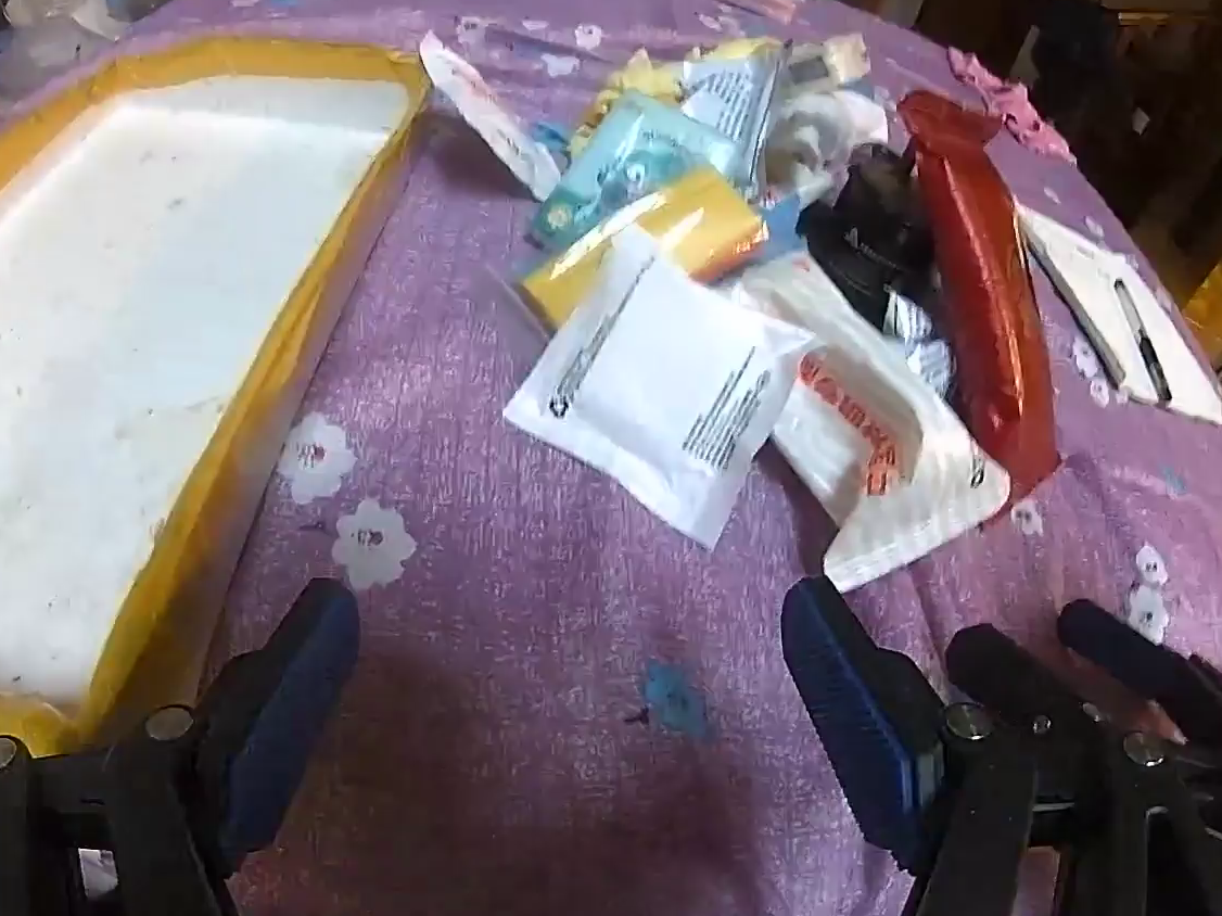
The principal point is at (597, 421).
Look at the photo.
Locate the red foil pouch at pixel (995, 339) in 3D relative to the camera. Output x, y, z in cm, where the axes are x right, y down, z forward. -> [15.4, -2.5, 20.8]
Taking the camera as the origin, where is the white printed packet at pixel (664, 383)? Express it as x, y, z in cm along x right, y down, z forward. -> [2.7, -0.7, 19.7]
